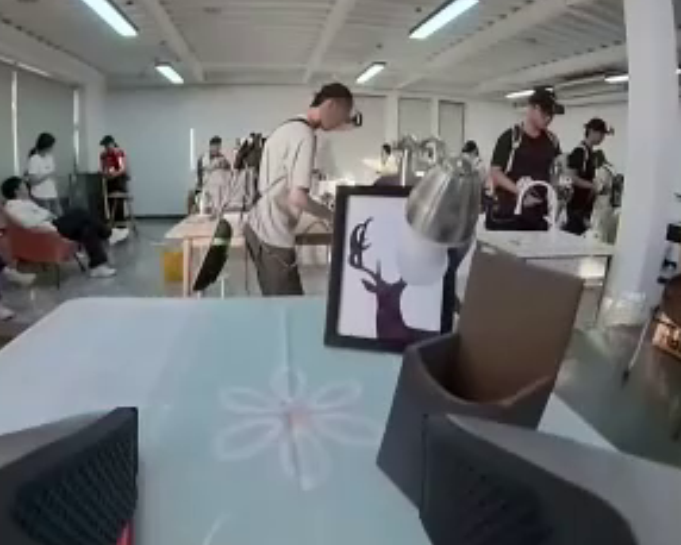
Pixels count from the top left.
Which one is deeper in the image, the surface at (413, 374) or the surface at (36, 186)? the surface at (36, 186)
What's the range from the camera to the surface at (382, 217)? 439 mm
How far off is the surface at (127, 70) from whoever took this picture? 4126 mm
How far does the camera sit from the surface at (567, 60)? 3844 mm
depth of the surface at (279, 515) 213 mm
Checking: how far is the surface at (160, 403) from my camera right now? 305 mm
What distance separates the surface at (413, 374) from the surface at (382, 217)? 244 mm
In three-dimensional space, how far apart are the surface at (279, 515) and the surface at (127, 70)? 5788 mm
